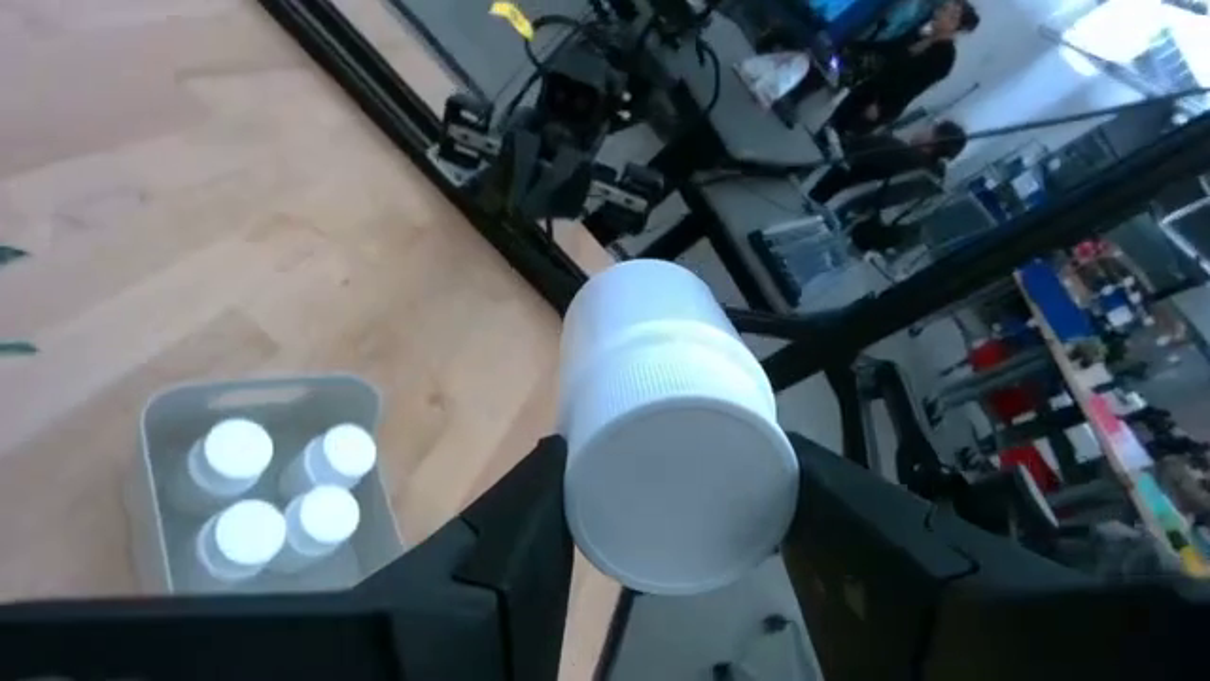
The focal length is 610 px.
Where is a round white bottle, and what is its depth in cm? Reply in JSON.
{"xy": [322, 511], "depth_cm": 36.8}
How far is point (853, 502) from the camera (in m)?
0.08
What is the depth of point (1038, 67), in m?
4.46
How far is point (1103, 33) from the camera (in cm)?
431.3
